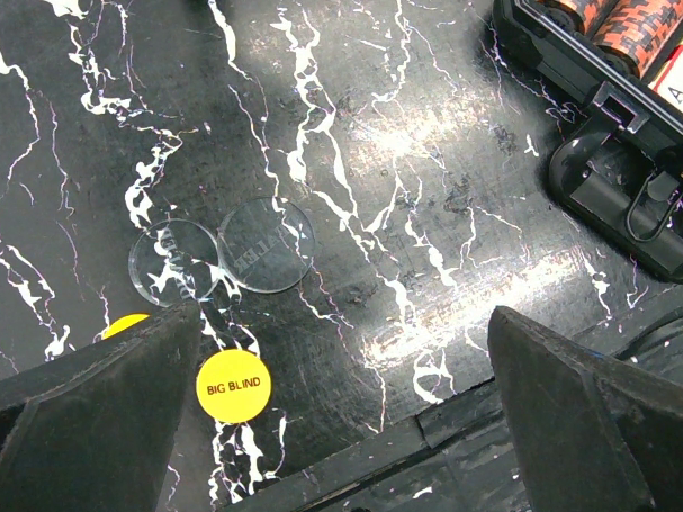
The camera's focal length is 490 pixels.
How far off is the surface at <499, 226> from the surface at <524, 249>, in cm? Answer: 2.4 cm.
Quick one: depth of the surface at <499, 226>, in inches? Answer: 13.0 in.
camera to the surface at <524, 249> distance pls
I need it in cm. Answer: 33.0 cm.
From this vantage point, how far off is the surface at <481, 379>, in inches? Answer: 12.9 in.
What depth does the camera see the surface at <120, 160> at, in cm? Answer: 31.8 cm.
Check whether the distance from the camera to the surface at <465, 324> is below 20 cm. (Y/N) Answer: N.
